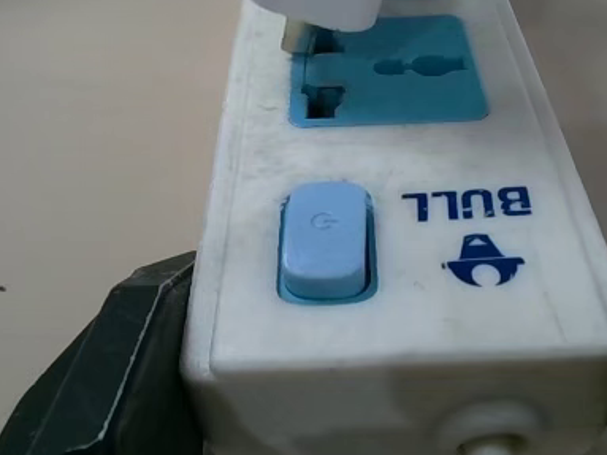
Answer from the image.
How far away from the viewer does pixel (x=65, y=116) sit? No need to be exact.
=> around 0.15 m
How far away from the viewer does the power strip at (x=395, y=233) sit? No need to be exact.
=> around 0.08 m
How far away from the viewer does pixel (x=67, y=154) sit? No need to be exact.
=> around 0.14 m
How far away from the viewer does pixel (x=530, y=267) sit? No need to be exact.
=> around 0.08 m
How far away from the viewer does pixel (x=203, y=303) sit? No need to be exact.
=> around 0.08 m
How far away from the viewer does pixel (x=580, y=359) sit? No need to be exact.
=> around 0.07 m
